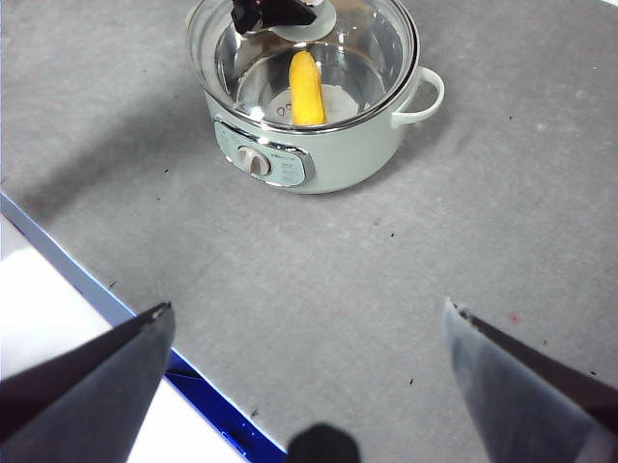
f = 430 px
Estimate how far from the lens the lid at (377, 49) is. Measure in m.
It's about 0.521 m away.
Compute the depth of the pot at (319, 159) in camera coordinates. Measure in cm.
Maybe 45.5 cm.
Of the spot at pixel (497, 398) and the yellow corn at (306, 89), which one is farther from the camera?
Farther: the yellow corn at (306, 89)
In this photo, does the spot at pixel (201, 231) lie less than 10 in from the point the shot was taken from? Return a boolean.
false
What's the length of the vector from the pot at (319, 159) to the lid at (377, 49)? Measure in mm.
171 mm or so.
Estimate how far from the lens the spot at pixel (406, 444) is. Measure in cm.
Estimated at 42.5 cm.
